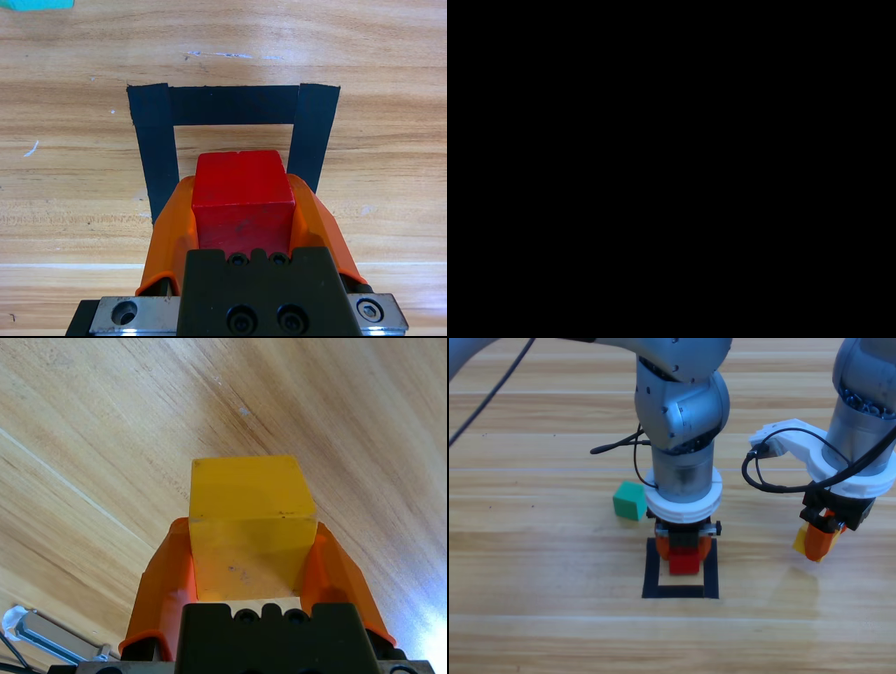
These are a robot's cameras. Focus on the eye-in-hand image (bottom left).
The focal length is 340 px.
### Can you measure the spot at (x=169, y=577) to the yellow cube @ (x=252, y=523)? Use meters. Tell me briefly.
The distance from the spot at (x=169, y=577) to the yellow cube @ (x=252, y=523) is 0.031 m.

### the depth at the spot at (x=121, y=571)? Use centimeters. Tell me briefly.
From the viewpoint of this photo, the spot at (x=121, y=571) is 23.1 cm away.

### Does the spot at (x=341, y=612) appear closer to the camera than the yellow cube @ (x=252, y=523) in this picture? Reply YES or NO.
YES

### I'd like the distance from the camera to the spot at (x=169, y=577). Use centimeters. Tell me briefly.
Along the camera's viewing axis, the spot at (x=169, y=577) is 10.6 cm out.

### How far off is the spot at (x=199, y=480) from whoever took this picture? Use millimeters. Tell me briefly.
From where the picture was taken, the spot at (x=199, y=480) is about 124 mm away.

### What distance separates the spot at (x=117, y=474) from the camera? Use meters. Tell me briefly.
From the lens, the spot at (x=117, y=474) is about 0.189 m away.

